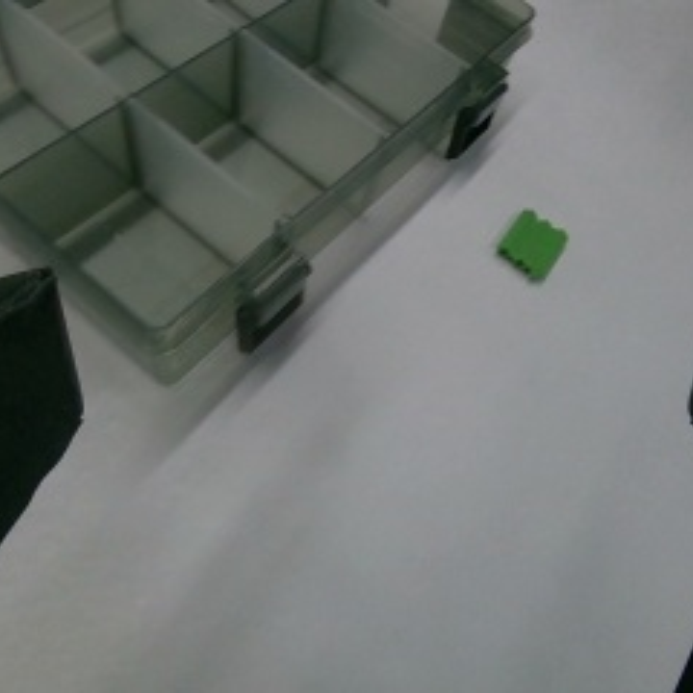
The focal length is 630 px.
Which word wrongly describes where the box latches is relative to the block at 532,243, right or left? Return JSON.
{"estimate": "right"}
If you removed whichever of the box latches or the block at 532,243 is further right in the image, which would remain? Return JSON.
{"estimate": "the box latches"}
